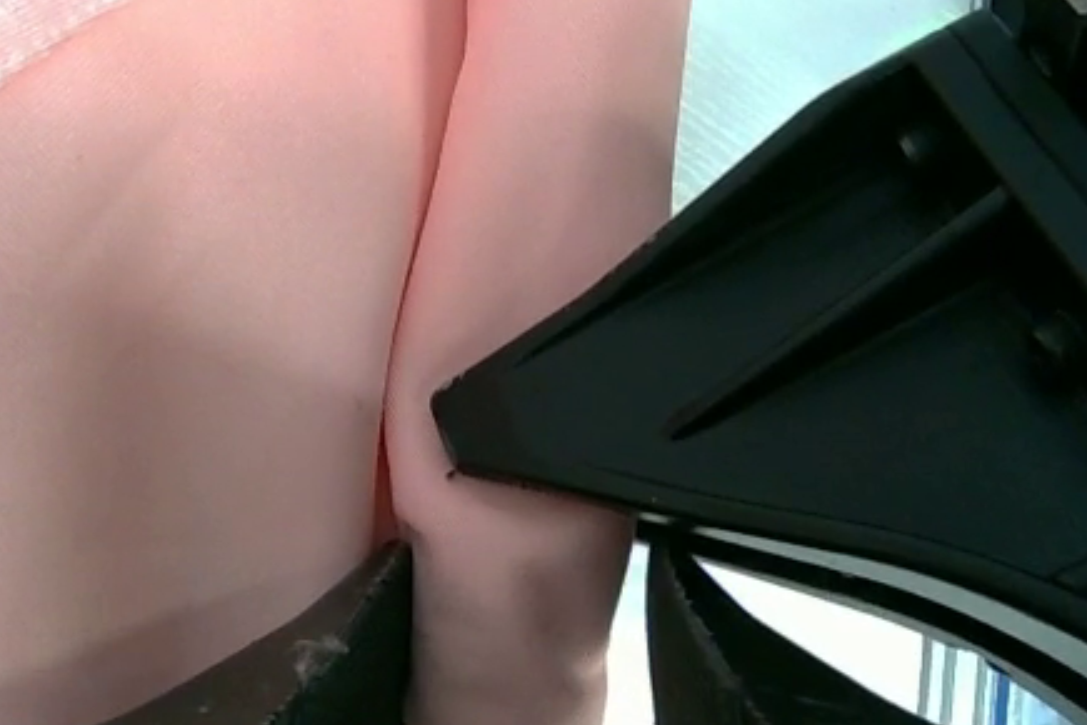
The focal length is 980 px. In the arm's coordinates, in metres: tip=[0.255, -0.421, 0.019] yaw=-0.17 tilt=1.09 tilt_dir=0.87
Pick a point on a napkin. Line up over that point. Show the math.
Napkin: pixel (91, 386)
Going straight down, the gripper lands at: (515, 559)
Offset right in the image ~ -0.059 m
Offset up in the image ~ 0.025 m
Image right, in the arm's axes = (cos(yaw), sin(yaw)) = (cos(-0.17), sin(-0.17)) = (0.986, -0.169)
Image up, in the arm's axes = (-sin(yaw), cos(yaw)) = (0.169, 0.986)
Move = offset right * image right + offset up * image up = -0.059 * (0.986, -0.169) + 0.025 * (0.169, 0.986) = (-0.054, 0.035) m
Goal = tip + move = (0.255, -0.421) + (-0.054, 0.035) = (0.201, -0.386) m
Length of the move = sqrt((-0.054)**2 + 0.035**2) = 0.064 m
Already lined up (within 0.02 m)? 0.064 >= 0.02, so no
